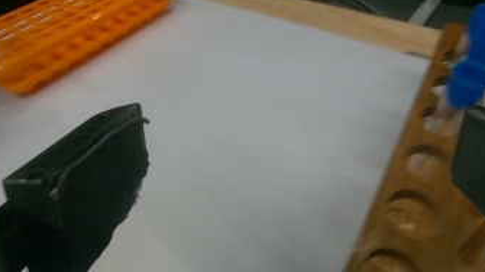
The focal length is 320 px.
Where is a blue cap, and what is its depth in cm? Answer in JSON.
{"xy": [469, 81], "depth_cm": 13.8}
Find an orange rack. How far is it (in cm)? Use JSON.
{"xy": [55, 32], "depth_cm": 36.2}
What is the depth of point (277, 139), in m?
0.279
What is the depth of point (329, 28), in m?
0.438
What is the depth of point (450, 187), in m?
0.141
